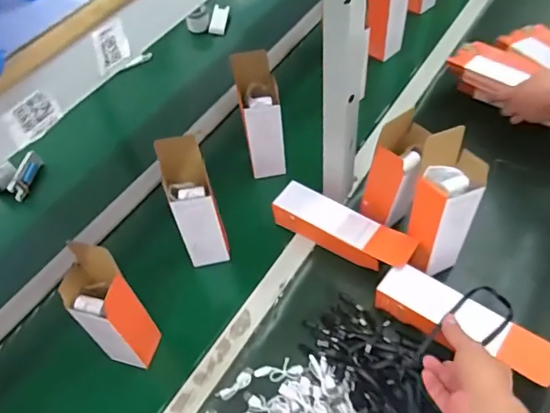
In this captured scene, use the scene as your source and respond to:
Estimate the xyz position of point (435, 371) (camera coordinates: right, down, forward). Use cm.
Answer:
(19.7, 20.3, 59.3)

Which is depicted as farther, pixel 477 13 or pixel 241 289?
pixel 477 13

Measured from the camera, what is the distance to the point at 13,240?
0.949 metres

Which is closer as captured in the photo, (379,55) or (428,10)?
(379,55)

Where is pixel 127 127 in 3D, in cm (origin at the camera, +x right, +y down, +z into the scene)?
(-37.8, -20.3, 124.1)

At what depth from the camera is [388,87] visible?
118.3 cm

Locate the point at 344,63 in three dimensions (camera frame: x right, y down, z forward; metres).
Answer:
(0.093, -0.191, 0.644)

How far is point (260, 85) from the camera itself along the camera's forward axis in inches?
32.08

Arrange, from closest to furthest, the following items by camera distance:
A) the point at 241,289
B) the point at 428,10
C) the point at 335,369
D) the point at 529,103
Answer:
the point at 335,369 → the point at 529,103 → the point at 241,289 → the point at 428,10

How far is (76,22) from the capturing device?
32.1cm

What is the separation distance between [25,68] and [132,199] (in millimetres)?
628

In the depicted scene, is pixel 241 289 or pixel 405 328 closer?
pixel 405 328

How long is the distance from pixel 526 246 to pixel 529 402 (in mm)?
254

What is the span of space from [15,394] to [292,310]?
1.486 feet

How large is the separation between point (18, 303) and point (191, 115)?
0.569 m

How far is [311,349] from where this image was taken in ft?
2.391

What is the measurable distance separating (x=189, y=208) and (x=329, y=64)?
0.950 ft

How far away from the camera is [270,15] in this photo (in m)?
1.271

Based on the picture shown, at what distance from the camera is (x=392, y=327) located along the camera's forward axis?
715 mm

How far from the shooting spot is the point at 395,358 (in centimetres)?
67.7

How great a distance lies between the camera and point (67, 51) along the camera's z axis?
32.4cm

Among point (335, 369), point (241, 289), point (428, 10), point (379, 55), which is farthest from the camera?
point (428, 10)

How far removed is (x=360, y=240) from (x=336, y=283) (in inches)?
3.24
